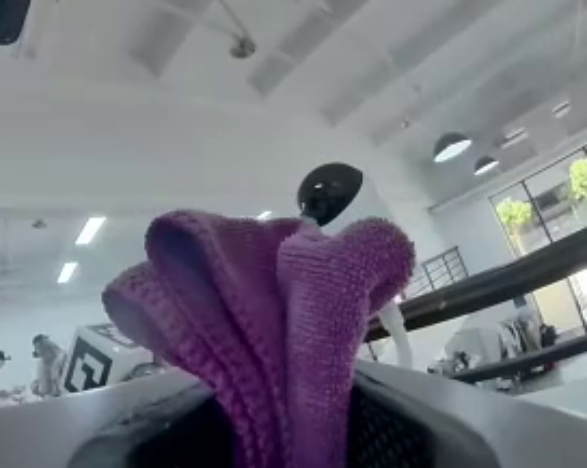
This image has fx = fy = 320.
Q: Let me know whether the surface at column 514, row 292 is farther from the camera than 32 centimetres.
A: yes
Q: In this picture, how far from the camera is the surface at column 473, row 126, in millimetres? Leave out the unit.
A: 6465
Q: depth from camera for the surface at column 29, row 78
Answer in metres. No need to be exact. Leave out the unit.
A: 2.12
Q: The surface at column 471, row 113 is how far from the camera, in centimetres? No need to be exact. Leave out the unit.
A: 601
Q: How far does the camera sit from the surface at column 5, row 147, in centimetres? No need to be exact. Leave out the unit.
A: 193
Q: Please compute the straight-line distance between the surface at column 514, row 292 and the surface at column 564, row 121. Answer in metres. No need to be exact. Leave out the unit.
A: 7.78
